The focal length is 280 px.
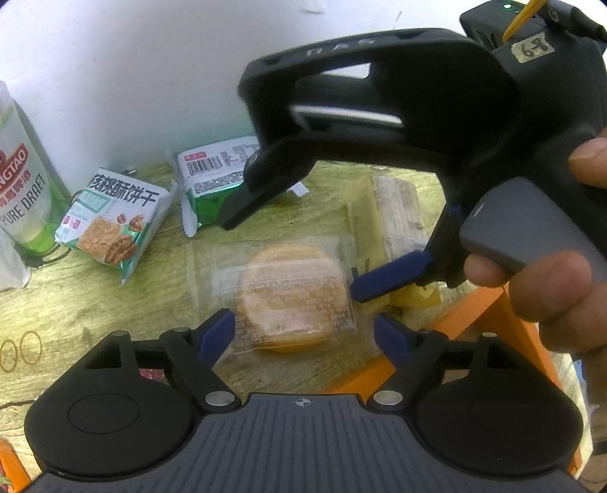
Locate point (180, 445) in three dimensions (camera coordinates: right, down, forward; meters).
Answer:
(-0.025, 0.039, 0.043)

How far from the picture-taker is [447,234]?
0.425 ft

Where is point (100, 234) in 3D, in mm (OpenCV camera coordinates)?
(-147, -10, 167)

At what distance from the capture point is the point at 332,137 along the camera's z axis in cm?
8.2

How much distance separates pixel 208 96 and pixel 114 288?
17.7cm

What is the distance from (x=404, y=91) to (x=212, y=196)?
0.169 m

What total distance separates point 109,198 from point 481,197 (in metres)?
0.239

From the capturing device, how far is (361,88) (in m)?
0.070

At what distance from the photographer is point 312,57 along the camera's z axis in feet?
0.198

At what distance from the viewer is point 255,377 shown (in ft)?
0.577

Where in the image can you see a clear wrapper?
(294, 294)

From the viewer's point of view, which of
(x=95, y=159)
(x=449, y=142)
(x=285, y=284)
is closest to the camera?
(x=449, y=142)

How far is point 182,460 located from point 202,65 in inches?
9.51

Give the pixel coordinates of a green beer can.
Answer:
[23,182]

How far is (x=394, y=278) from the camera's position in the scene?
0.541 feet

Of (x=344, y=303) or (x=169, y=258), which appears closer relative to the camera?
(x=344, y=303)

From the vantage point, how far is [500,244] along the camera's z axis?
7.1 centimetres

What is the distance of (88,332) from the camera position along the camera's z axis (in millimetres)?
162

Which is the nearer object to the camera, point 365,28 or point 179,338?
point 179,338
